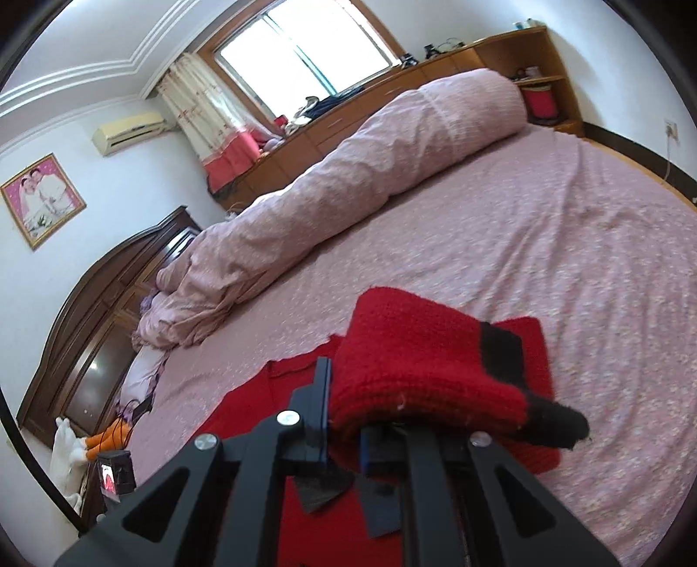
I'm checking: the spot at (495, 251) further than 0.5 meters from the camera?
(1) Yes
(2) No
(2)
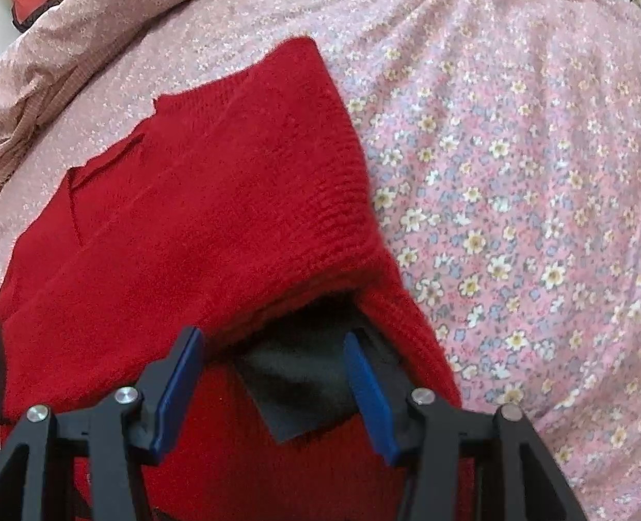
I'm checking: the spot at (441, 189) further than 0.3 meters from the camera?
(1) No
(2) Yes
(1)
